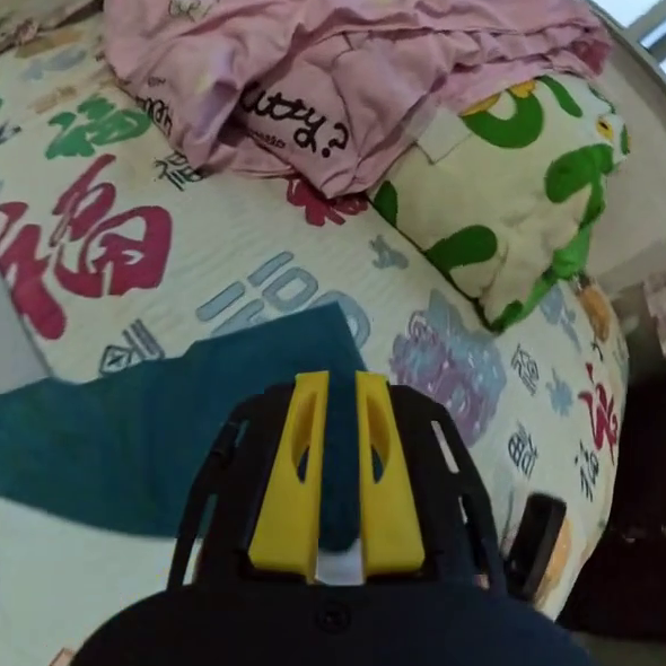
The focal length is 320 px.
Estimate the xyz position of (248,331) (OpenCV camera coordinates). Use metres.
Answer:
(-0.096, -0.003, 0.354)

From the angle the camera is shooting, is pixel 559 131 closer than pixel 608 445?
Yes

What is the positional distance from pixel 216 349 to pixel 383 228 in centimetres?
34.8

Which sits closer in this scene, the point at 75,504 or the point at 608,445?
the point at 75,504

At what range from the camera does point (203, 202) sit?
401 millimetres

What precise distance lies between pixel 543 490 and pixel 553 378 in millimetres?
250

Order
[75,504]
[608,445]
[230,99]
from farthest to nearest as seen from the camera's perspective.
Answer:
1. [608,445]
2. [230,99]
3. [75,504]

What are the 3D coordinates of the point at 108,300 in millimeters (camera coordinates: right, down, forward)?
(-247, -41, 300)

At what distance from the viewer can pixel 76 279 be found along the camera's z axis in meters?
0.291

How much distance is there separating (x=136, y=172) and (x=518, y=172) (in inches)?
22.17

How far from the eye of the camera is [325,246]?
45.6cm

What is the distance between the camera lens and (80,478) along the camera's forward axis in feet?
0.718

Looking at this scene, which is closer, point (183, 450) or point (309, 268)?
point (183, 450)

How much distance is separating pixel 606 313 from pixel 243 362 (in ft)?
3.904

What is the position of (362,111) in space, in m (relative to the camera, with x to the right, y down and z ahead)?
(0.041, -0.321, 0.398)

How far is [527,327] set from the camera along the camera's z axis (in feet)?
2.002

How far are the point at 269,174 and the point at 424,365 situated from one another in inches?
14.75

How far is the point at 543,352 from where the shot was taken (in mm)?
603

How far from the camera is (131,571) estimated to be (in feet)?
0.659

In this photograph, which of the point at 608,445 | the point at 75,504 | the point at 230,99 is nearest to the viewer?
the point at 75,504

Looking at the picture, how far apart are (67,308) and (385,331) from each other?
39.7cm

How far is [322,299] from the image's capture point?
41.3 centimetres

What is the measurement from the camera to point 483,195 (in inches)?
16.79
